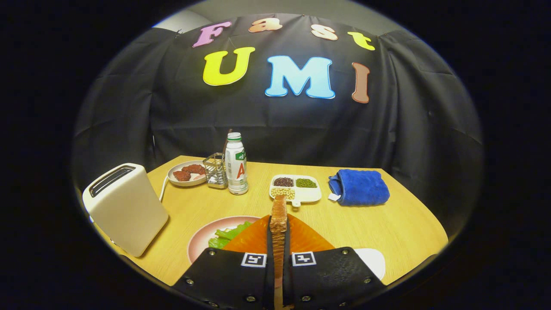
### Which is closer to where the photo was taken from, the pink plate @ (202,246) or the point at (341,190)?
The pink plate @ (202,246).

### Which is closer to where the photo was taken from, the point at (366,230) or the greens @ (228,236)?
The greens @ (228,236).

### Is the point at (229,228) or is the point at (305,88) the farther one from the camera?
The point at (305,88).

